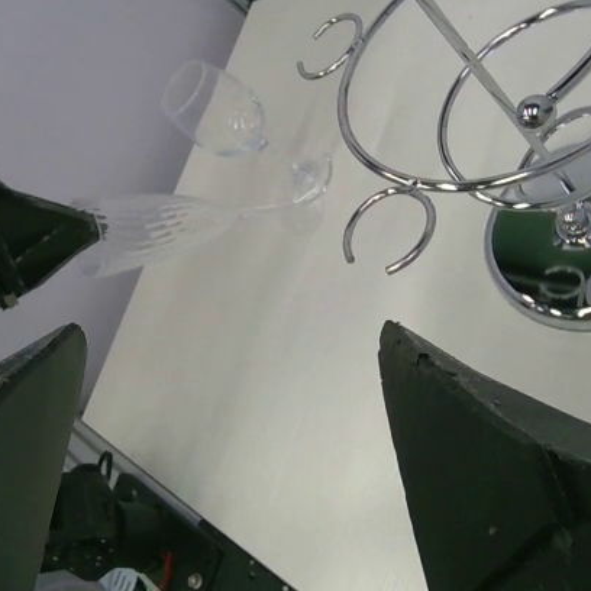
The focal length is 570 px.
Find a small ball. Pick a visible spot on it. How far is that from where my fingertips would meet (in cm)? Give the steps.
Where the fingertips would meet: pixel (231, 336), depth ≈ 14.9 cm
Small ball: pixel (538, 110), depth ≈ 20.3 cm
Ahead = object depth - fingertip depth = 20.3 - 14.9 = 5.4 cm
Right of the fingertips ≈ 10.9 cm
Down from the fingertips ≈ -7.4 cm
Distance = √(ahead² + right² + down²) = √(5.4² + 10.9² + (-7.4)²) = 14.2 cm
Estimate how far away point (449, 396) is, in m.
0.100
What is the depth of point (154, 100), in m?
0.892
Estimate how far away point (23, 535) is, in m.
0.106
